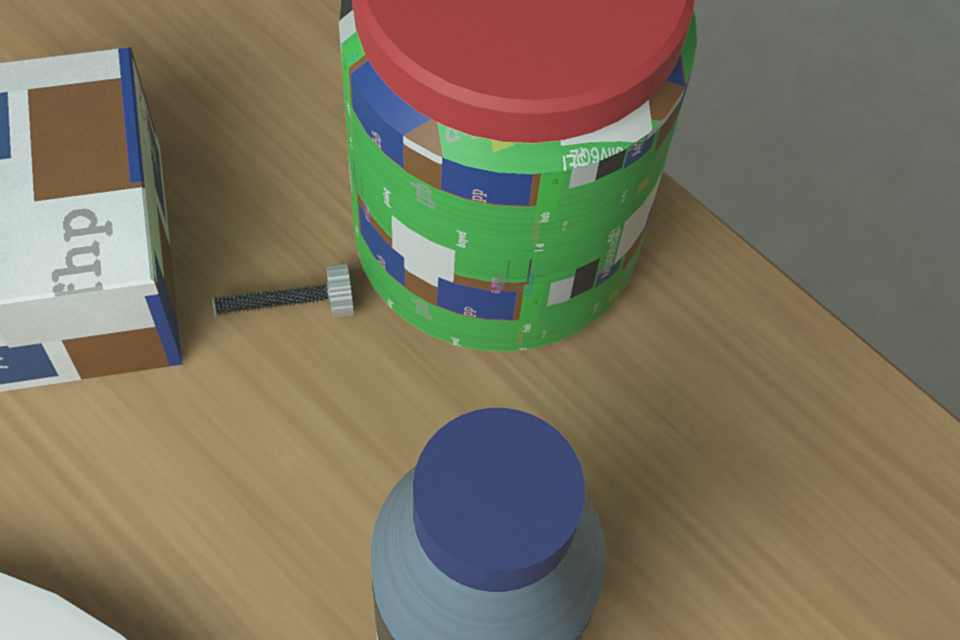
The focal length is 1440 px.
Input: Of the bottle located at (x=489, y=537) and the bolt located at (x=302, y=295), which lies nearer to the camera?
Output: The bottle
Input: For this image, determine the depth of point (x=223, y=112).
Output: Roughly 43.1 cm
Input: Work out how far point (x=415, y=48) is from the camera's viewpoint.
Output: Roughly 30.1 cm
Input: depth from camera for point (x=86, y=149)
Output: Roughly 36.5 cm
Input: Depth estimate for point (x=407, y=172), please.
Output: Roughly 32.7 cm
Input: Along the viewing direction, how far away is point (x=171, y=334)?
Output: Roughly 37.6 cm
